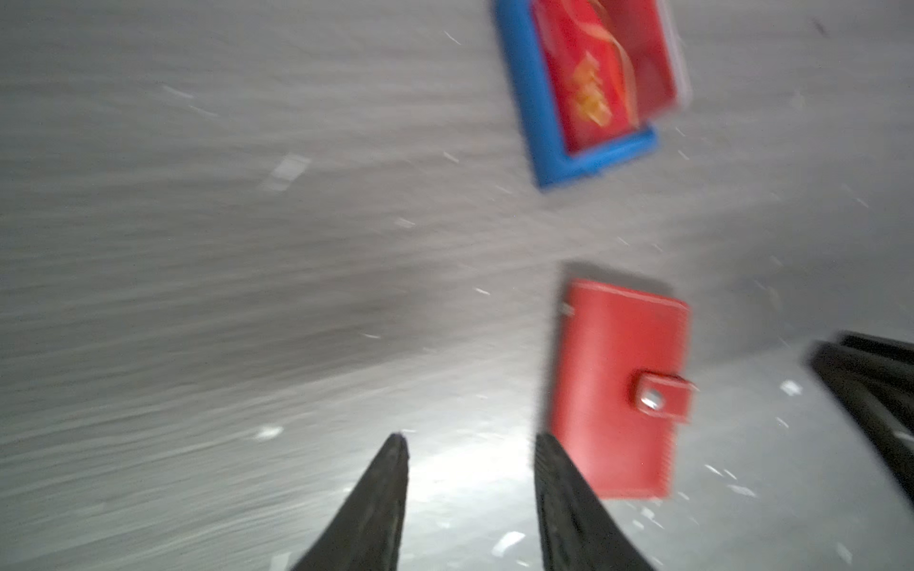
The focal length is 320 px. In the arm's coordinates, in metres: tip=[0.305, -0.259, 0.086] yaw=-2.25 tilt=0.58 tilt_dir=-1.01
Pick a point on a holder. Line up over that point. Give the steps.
Holder: at (618, 391)
Where the gripper would land: (431, 392)
Error right in the picture ≈ 0.101 m
Error up in the picture ≈ -0.002 m
Picture right, in the arm's axes = (cos(yaw), sin(yaw)) = (cos(-2.25), sin(-2.25)) = (-0.628, -0.778)
Picture up, in the arm's axes = (-sin(yaw), cos(yaw)) = (0.778, -0.628)
Move = error right · picture right + error up · picture up = 0.101 · (-0.628, -0.778) + (-0.002) · (0.778, -0.628) = (-0.065, -0.077) m
New position = tip + move = (0.305, -0.259) + (-0.065, -0.077) = (0.240, -0.336) m
Length of the move = √((-0.065)² + (-0.077)²) = 0.101 m
Lined up before moving (within 0.02 m)? 0.101 ≥ 0.02, so no
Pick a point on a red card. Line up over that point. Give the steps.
Red card: at (609, 70)
Where the gripper would land: (431, 392)
Error right in the picture ≈ 0.074 m
Error up in the picture ≈ 0.142 m
Picture right, in the arm's axes = (cos(yaw), sin(yaw)) = (cos(-2.25), sin(-2.25)) = (-0.628, -0.778)
Picture up, in the arm's axes = (-sin(yaw), cos(yaw)) = (0.778, -0.628)
Move = error right · picture right + error up · picture up = 0.074 · (-0.628, -0.778) + 0.142 · (0.778, -0.628) = (0.064, -0.147) m
New position = tip + move = (0.305, -0.259) + (0.064, -0.147) = (0.369, -0.406) m
Length of the move = √(0.064² + (-0.147)²) = 0.160 m
Lined up before moving (within 0.02 m)? 0.160 ≥ 0.02, so no
